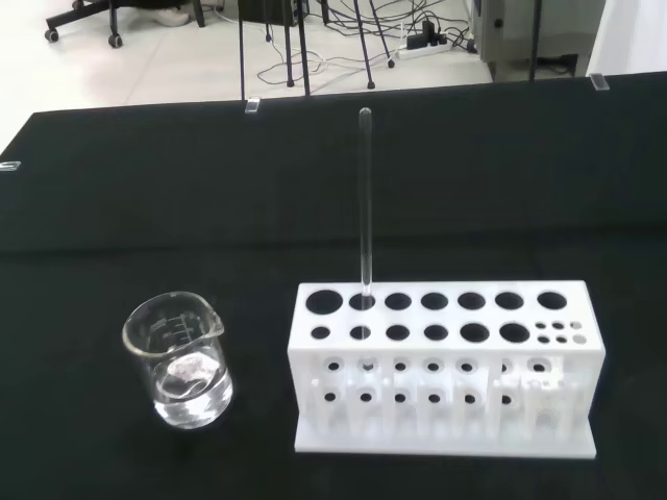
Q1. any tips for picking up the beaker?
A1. Grip gently and keep it level, it's glass with liquid inside.

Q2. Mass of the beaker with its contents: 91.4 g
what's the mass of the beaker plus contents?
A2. 91.4 g

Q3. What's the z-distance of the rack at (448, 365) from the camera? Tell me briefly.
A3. About 482 millimetres from the camera.

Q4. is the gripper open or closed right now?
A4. Can't tell, no gripper is visible in the photo.

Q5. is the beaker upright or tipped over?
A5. The beaker is upright.

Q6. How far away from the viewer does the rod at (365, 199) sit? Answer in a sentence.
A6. I'd estimate 467 millimetres.

